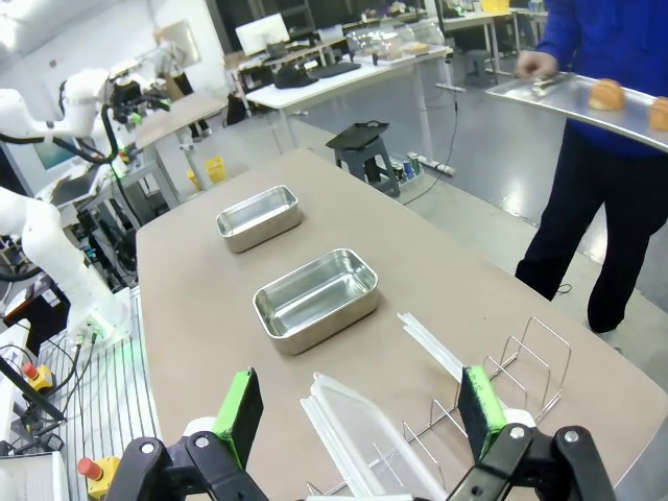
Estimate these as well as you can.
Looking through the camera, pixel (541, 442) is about 9 centimetres away.
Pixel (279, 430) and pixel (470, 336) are 29 centimetres apart.
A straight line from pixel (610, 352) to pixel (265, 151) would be 372 centimetres long.
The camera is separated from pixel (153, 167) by 215 centimetres.
